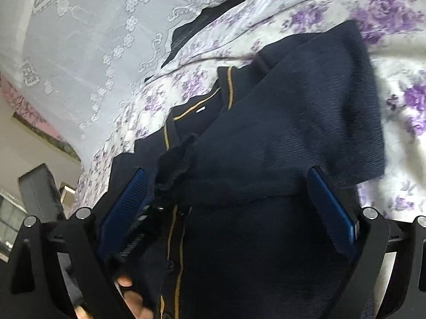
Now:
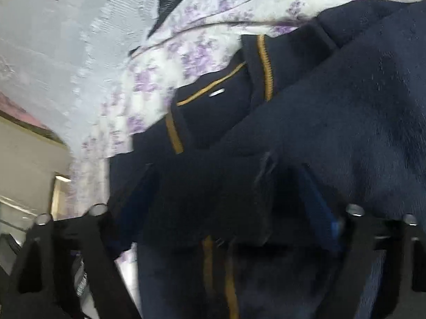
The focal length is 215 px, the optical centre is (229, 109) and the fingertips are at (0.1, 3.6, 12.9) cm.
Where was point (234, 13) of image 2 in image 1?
[220, 50]
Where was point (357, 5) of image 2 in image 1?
[288, 39]
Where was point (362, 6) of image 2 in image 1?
[291, 39]
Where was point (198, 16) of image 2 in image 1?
[197, 52]
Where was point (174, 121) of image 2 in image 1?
[167, 130]
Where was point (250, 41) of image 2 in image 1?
[223, 71]
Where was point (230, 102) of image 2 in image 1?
[208, 117]
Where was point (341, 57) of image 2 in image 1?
[269, 77]
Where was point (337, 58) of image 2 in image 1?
[266, 78]
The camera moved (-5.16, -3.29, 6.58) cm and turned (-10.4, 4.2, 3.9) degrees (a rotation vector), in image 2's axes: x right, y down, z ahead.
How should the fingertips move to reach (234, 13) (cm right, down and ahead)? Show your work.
In image 1: (220, 50)
Lens distortion: small
Without the rotation = (220, 50) rotated by (10.4, -4.2, -3.9) degrees = (197, 6)
Disparity in x = 197 - 234 = -37 px
Pixels from centre = 197 - 229 = -32 px
Depth = (focal length * move right - pixels from centre * move ahead) / disparity = (215 * (-5.16) - (-32) * 6.58) / (-37) = (-1109.4 - (-210.56)) / (-37) = -898.84 / (-37) = 24.3 cm
Right of the camera ≈ 0.7 cm
Down from the camera ≈ -11.8 cm
Offset = (right, down, depth) - fingertips = (0.7, -11.8, 24.3) - (0.1, 3.6, 12.9) = (0.6, -15.4, 11.4) cm
If I closed now, would that point be between the fingertips? no
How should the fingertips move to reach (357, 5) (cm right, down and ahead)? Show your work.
In image 1: (288, 39)
Lens distortion: too large to triangulate
Depth by eye ≈ 11.8 cm
Right of the camera ≈ 9.1 cm
Down from the camera ≈ -7.4 cm
Offset = (right, down, depth) - fingertips = (9.1, -7.4, 11.8) - (0.1, 3.6, 12.9) = (9.0, -11.0, -1.1) cm
If I closed now, would that point be between the fingertips? no
